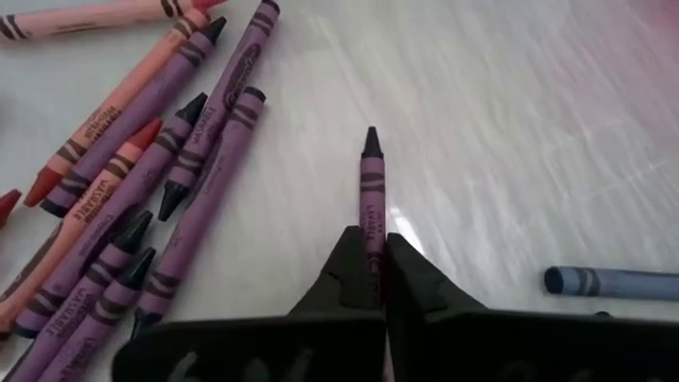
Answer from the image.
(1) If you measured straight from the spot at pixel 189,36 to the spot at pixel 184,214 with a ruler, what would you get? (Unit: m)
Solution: It's about 0.063 m.
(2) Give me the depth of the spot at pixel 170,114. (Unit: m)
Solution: It's roughly 0.115 m from the lens.
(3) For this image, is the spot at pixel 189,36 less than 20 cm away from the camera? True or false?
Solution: true
